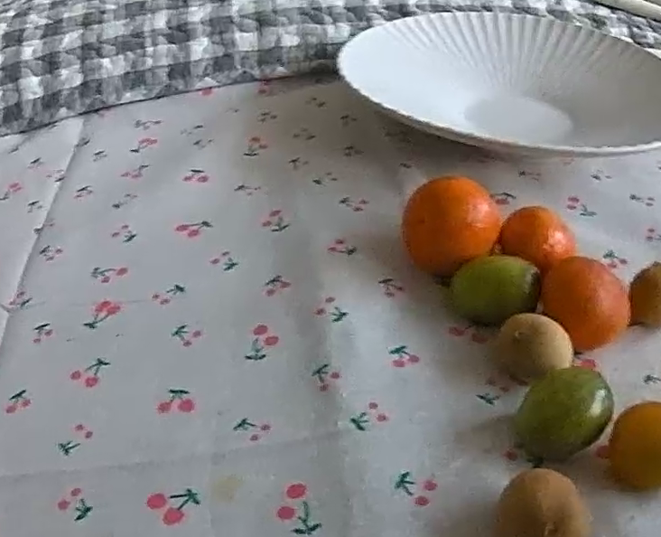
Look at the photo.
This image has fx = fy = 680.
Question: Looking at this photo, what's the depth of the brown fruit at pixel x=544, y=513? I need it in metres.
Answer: Maybe 0.173 metres.

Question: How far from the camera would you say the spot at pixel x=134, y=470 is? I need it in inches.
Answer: It's 8.6 inches away.

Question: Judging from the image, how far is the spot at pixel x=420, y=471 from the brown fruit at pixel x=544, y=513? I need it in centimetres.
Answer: It's about 4.7 centimetres.

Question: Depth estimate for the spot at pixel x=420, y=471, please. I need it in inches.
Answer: 8.2 inches from the camera.

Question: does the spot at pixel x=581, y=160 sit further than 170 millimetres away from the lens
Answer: yes

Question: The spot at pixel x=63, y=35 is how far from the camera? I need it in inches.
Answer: I'd say 17.8 inches.

